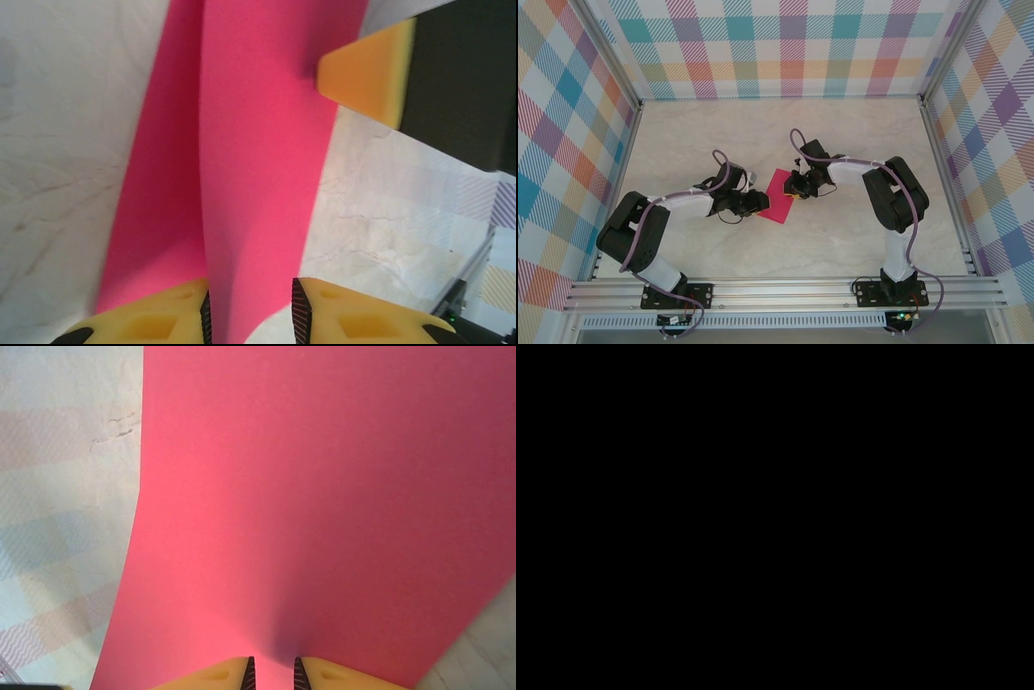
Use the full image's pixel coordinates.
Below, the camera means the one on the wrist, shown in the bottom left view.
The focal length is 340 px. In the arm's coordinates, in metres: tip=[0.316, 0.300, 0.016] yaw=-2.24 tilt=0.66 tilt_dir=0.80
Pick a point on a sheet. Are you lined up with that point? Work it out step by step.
Sheet: at (326, 493)
Where the gripper would land if lowered vertically: (286, 663)
Offset right in the picture ≈ 0.012 m
Offset up in the picture ≈ 0.051 m
Picture right, in the arm's axes = (cos(yaw), sin(yaw)) = (cos(-2.24), sin(-2.24)) = (-0.620, -0.784)
Picture up, in the arm's axes = (-sin(yaw), cos(yaw)) = (0.784, -0.620)
Move = offset right * picture right + offset up * picture up = 0.012 * (-0.620, -0.784) + 0.051 * (0.784, -0.620) = (0.033, -0.041) m
New position = tip + move = (0.316, 0.300) + (0.033, -0.041) = (0.349, 0.259) m
Length of the move = sqrt(0.033^2 + (-0.041)^2) = 0.053 m
Lined up (within 0.02 m)? 0.053 >= 0.02, so no
